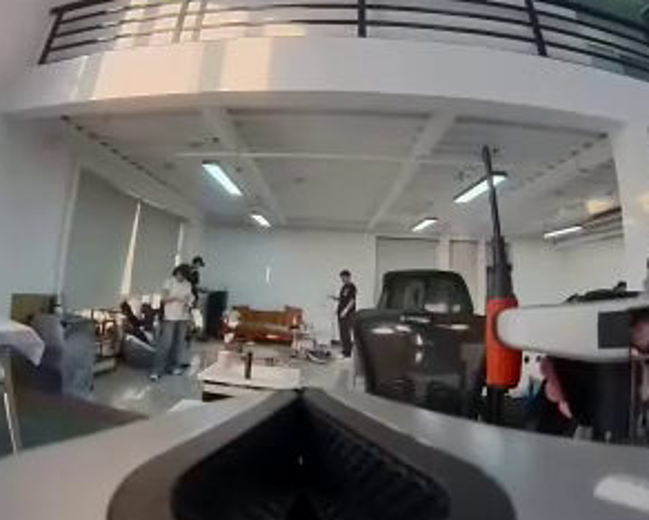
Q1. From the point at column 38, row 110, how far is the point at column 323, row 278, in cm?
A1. 479.6 cm

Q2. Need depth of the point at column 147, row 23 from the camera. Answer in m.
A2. 2.445 m

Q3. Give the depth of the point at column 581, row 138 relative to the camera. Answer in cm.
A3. 307.1 cm

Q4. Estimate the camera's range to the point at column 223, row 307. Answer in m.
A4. 5.972 m

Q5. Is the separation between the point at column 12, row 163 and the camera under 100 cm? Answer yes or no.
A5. no

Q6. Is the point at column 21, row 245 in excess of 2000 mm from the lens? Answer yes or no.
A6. yes

